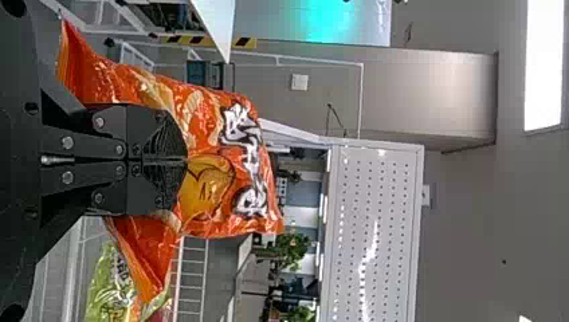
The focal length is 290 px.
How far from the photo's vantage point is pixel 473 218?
2.35 m

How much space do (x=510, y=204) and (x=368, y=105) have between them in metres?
1.18

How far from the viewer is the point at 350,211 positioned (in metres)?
0.60

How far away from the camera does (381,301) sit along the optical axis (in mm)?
591

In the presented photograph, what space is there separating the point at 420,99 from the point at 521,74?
0.64 meters

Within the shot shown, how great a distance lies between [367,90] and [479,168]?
1.11 m

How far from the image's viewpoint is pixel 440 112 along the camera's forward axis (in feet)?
7.17

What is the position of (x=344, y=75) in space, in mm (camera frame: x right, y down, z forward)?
(459, -648, 2236)

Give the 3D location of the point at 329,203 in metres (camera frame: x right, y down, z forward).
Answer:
(0.093, 0.090, 0.603)

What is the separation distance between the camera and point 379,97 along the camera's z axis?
2.23 meters

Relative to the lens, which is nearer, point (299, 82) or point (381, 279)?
point (381, 279)

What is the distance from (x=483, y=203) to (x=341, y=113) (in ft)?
4.28

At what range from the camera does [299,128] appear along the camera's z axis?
2.23 m

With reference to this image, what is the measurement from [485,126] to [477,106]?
162mm

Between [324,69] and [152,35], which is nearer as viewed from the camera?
[152,35]

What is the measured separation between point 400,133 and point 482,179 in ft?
2.48

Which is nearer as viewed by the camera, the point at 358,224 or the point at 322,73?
the point at 358,224

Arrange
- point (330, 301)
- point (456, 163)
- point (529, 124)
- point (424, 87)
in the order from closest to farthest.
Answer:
point (330, 301)
point (529, 124)
point (424, 87)
point (456, 163)

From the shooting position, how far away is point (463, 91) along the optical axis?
218.1 cm

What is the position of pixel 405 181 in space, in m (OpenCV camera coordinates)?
(0.253, 0.046, 0.606)

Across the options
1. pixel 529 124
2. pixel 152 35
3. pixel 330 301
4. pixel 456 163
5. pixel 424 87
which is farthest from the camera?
pixel 456 163

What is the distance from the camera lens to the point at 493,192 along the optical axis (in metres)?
2.14

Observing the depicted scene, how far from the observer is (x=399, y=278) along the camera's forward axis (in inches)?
23.45
